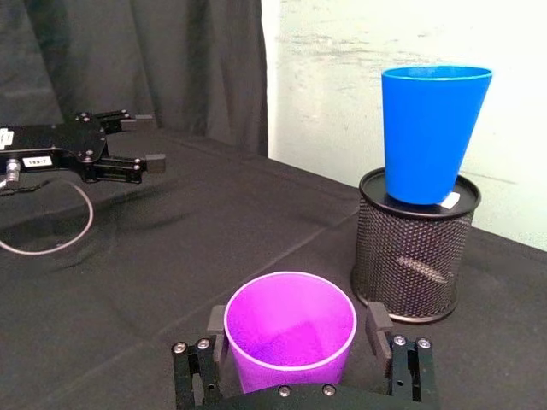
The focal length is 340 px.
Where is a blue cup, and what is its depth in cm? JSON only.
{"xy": [432, 102], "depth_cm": 18.6}
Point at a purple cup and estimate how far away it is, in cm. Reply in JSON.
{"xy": [291, 320], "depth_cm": 17.0}
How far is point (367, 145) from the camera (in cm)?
78.8
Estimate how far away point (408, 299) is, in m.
0.25
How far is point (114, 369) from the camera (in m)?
0.23
